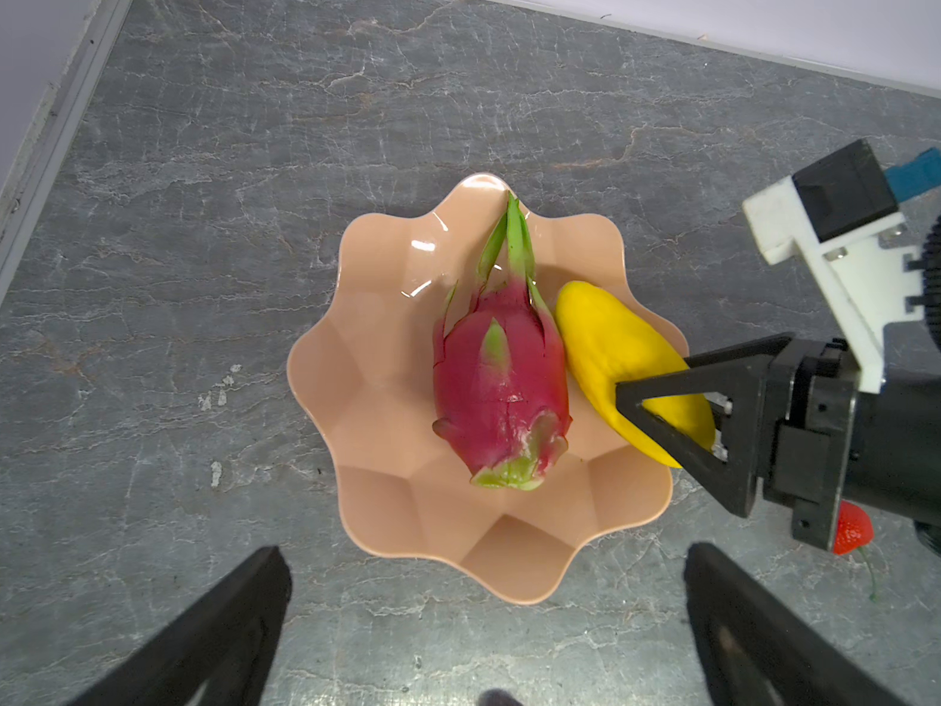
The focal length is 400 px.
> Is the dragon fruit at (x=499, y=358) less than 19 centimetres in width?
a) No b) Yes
b) Yes
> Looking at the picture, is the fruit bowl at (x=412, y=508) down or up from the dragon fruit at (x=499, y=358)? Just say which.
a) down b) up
a) down
